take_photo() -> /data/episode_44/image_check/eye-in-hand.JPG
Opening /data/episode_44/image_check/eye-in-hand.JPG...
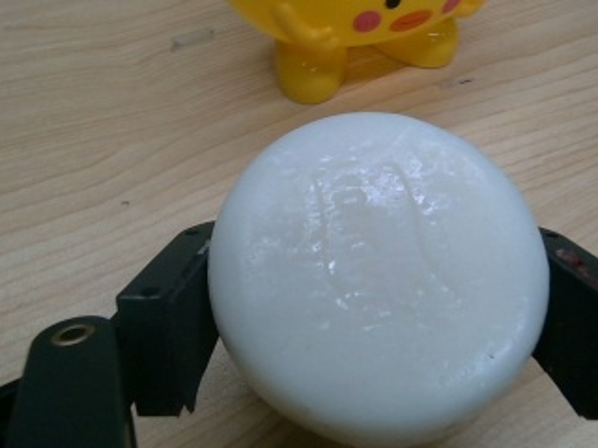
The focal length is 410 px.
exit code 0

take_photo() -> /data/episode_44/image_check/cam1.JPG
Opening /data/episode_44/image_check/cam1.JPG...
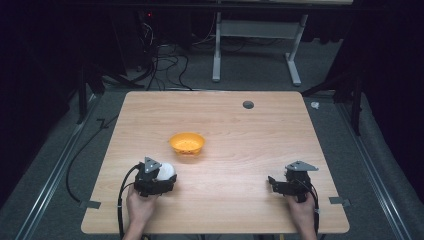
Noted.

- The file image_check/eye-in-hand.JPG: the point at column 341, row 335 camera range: 2.4 inches.
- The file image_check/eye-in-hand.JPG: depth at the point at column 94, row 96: 7.1 inches.
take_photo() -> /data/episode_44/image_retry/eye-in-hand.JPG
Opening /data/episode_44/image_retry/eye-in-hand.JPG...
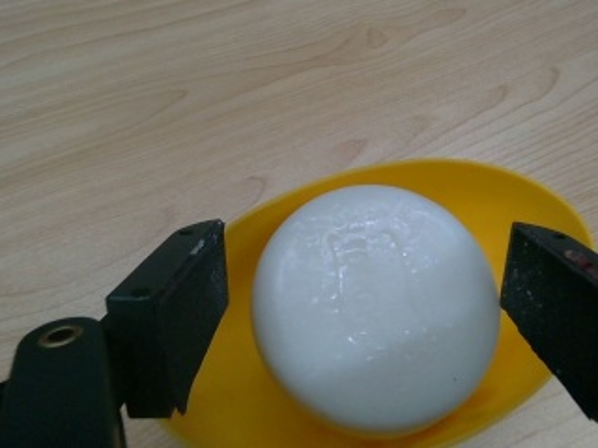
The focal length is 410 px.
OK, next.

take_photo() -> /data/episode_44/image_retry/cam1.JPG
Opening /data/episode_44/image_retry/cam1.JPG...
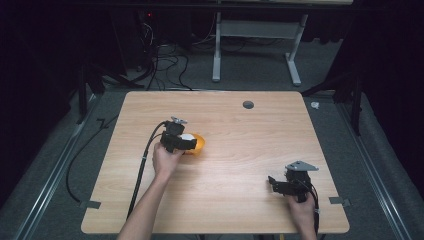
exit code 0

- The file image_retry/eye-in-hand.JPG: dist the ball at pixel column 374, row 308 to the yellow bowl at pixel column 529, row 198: 2.5 inches.
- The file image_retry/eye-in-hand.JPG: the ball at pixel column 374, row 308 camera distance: 3.8 inches.
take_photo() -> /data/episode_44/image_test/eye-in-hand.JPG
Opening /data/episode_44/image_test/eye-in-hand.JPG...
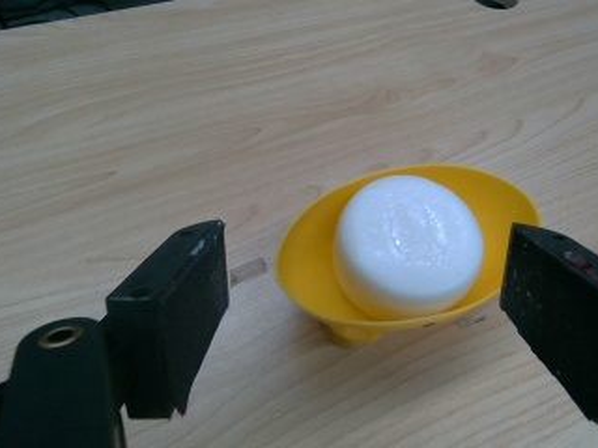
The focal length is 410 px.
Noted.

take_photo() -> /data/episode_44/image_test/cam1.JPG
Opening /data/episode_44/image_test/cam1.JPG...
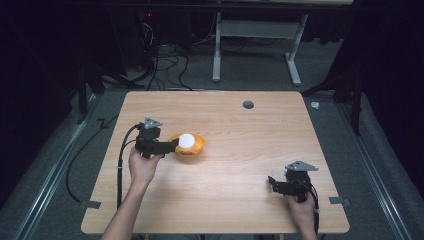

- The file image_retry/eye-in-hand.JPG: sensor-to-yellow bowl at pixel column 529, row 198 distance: 4.7 inches.
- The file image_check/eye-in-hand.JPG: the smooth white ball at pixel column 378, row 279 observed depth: 2.5 inches.
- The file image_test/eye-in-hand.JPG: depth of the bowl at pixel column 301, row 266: 7.2 inches.
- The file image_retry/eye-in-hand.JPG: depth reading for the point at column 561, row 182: 7.1 inches.
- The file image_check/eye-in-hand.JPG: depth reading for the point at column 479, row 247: 2.5 inches.
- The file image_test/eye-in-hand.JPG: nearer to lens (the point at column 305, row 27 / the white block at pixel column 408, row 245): The white block at pixel column 408, row 245.
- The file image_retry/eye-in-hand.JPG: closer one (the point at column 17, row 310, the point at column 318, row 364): The point at column 318, row 364.
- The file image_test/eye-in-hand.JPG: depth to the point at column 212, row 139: 11.1 inches.
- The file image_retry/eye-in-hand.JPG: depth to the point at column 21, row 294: 6.5 inches.
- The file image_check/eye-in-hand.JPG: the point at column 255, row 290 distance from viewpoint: 2.5 inches.
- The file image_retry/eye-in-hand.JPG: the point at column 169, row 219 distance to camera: 7.0 inches.
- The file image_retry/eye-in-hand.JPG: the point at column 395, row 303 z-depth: 3.8 inches.
